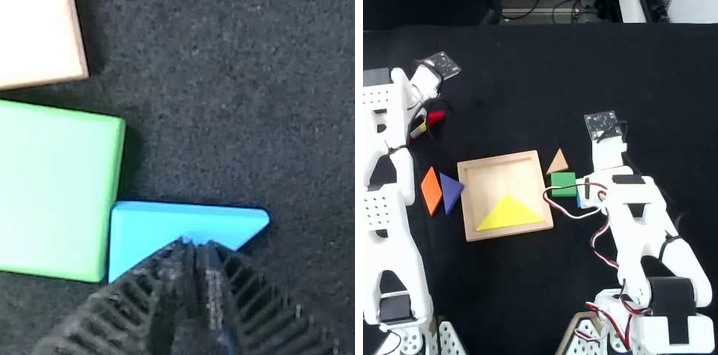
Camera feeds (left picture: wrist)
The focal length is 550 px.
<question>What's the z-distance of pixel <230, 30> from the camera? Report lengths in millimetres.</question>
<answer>127 millimetres.</answer>
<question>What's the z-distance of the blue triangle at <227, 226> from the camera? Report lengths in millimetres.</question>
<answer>123 millimetres.</answer>
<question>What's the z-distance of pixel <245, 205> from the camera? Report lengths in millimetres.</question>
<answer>130 millimetres.</answer>
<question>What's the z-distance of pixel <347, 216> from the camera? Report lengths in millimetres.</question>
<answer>128 millimetres.</answer>
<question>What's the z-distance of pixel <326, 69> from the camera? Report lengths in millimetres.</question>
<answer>126 millimetres.</answer>
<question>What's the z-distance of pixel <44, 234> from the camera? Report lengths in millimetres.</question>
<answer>124 millimetres.</answer>
